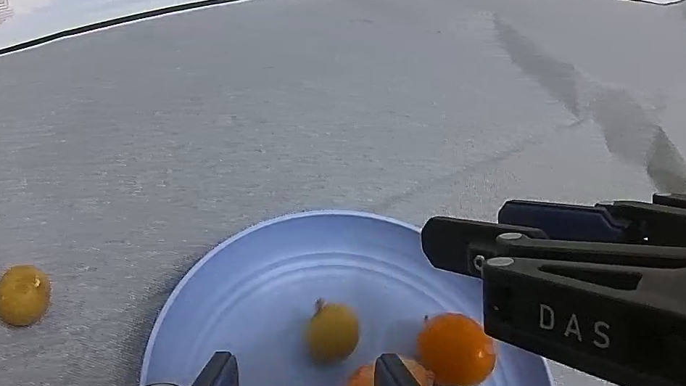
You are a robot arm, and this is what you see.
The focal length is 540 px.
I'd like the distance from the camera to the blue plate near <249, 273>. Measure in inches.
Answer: Around 10.3 inches
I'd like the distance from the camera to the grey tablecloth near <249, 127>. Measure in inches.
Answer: Around 13.0 inches
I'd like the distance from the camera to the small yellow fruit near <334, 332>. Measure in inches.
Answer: Around 10.1 inches
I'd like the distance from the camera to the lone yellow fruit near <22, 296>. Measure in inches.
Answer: Around 8.7 inches
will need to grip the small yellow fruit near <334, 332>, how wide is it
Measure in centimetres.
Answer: Around 2.7 centimetres
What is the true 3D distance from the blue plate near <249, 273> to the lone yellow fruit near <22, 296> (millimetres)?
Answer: Around 110 millimetres
